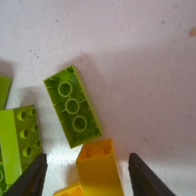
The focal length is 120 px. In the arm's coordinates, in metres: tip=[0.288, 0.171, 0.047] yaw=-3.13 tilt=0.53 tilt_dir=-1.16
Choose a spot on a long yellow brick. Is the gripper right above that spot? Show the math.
Long yellow brick: pixel (99, 170)
Spot straight below the gripper: (85, 157)
Error right in the image ≈ 0.012 m
Error up in the image ≈ -0.009 m
Image right, in the arm's axes = (cos(yaw), sin(yaw)) = (cos(-3.13), sin(-3.13)) = (-1.000, -0.012)
Image up, in the arm's axes = (-sin(yaw), cos(yaw)) = (0.012, -1.000)
Move = error right × image right + error up × image up = 0.012 × (-1.000, -0.012) + (-0.009) × (0.012, -1.000) = (-0.012, 0.009) m
Target = tip + move = (0.288, 0.171) + (-0.012, 0.009) = (0.276, 0.180) m
Length of the move = √((-0.012)² + 0.009²) = 0.015 m
Lined up (within 0.02 m)? 0.015 < 0.02, so yes
